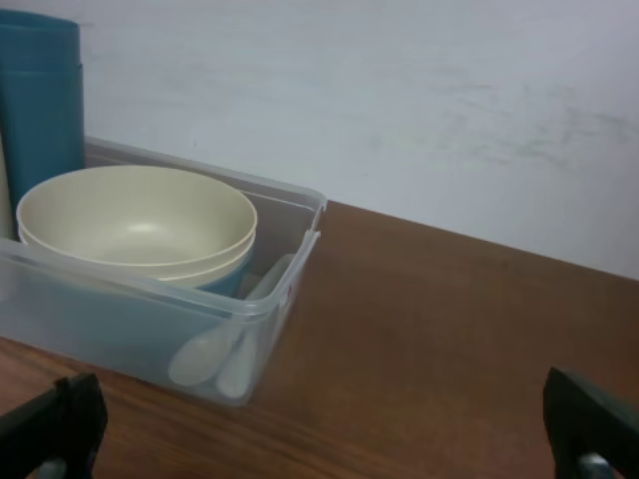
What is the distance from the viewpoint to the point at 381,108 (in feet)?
1.891

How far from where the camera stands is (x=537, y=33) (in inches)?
19.52

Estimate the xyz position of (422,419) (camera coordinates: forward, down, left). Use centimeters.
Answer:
(31.3, 13.1, -7.5)

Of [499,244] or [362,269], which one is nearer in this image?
[362,269]

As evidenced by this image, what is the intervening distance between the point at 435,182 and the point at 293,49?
26.4 cm

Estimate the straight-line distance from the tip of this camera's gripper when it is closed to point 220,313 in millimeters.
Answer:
153

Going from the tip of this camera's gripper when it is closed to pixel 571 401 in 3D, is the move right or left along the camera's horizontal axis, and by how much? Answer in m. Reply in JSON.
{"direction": "right", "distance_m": 0.051}

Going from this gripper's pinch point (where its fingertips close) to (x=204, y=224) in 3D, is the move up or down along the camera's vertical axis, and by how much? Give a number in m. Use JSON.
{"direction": "up", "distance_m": 0.049}

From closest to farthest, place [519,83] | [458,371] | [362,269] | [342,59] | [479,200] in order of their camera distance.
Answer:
[458,371] → [362,269] → [519,83] → [342,59] → [479,200]

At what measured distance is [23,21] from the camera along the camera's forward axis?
0.347 meters

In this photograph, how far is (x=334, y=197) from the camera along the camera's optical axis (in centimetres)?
64.7

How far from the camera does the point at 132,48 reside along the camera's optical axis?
625mm

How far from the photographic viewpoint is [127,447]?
255 millimetres

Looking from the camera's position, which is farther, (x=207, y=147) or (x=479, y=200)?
(x=207, y=147)

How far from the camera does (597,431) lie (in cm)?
7.7

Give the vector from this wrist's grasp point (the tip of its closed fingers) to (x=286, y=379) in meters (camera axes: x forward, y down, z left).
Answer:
(0.229, 0.071, 0.023)

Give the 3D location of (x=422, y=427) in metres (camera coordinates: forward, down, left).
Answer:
(0.307, 0.134, -0.073)

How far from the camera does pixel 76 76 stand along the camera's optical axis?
0.348 metres

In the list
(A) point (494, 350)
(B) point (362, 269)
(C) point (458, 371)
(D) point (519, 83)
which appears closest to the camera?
(C) point (458, 371)

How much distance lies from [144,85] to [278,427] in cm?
55.9

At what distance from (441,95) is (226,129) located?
0.308 m

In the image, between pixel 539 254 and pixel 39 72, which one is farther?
pixel 539 254

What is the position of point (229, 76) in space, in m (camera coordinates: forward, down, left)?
(0.608, -0.231, 0.127)

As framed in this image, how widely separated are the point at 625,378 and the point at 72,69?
550mm

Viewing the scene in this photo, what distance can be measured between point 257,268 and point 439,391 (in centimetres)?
20.3

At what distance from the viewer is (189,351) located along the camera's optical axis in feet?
0.877

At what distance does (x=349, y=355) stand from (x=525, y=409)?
14.3 cm
